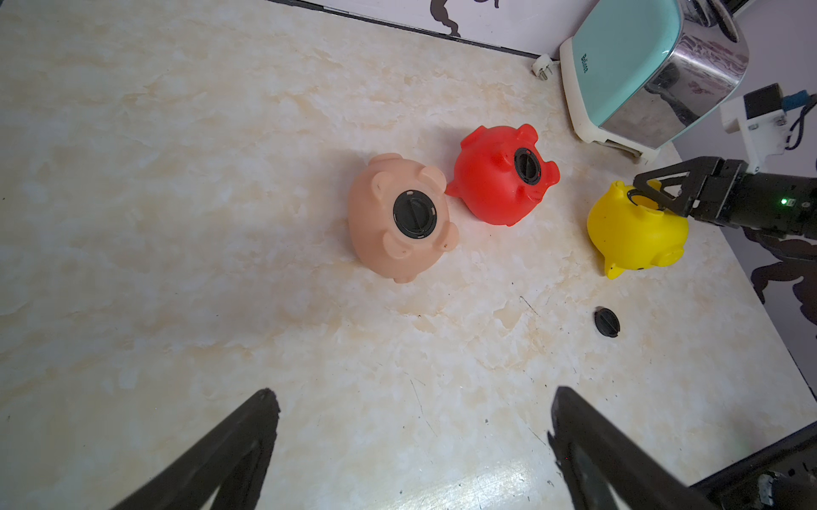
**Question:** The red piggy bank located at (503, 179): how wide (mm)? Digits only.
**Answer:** 115

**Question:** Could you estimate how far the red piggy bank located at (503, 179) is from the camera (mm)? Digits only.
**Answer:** 320

